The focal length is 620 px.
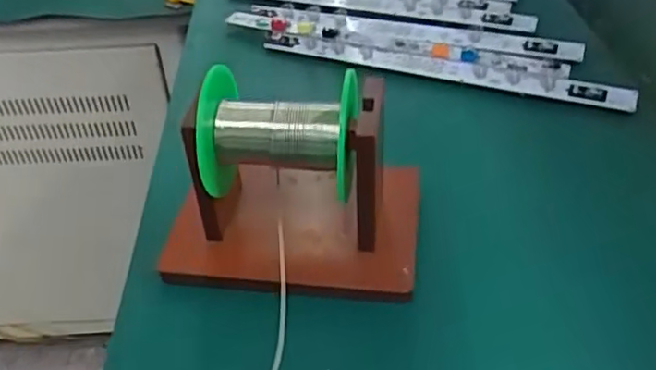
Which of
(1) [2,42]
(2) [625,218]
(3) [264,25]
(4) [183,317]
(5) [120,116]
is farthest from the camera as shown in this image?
(5) [120,116]

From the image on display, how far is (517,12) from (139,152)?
0.524 meters

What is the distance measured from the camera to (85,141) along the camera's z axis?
2.684 feet

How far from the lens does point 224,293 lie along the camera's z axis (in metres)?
0.339

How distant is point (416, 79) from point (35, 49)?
482mm

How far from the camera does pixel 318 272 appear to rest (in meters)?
0.344

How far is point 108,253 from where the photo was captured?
95.3 centimetres

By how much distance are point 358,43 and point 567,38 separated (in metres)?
0.166

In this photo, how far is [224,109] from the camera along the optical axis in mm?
320

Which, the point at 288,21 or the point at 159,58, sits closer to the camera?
the point at 288,21

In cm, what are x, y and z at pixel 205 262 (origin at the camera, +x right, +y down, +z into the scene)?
(-6.8, 4.3, 34.4)

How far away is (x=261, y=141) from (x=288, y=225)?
0.062m

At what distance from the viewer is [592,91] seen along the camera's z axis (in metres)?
0.437

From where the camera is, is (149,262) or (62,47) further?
(62,47)

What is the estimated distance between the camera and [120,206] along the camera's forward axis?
902 millimetres

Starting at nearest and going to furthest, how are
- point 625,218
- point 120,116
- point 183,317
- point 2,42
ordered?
1. point 183,317
2. point 625,218
3. point 2,42
4. point 120,116

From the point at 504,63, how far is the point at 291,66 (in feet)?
0.562

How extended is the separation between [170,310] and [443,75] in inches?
10.42

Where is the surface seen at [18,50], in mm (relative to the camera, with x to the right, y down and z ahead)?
(-361, -157, 720)

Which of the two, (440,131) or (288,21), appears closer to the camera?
(440,131)

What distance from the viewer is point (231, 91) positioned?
0.322m

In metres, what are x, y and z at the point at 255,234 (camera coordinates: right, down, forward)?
(-0.042, 0.028, 0.354)

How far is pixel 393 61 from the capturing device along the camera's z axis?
0.494 m
